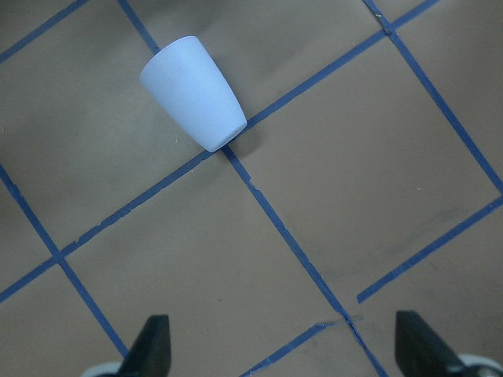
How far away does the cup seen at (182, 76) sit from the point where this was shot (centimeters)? ~36.6 cm
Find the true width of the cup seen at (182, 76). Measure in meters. ~0.069 m
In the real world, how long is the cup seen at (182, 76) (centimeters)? ~11.1 cm
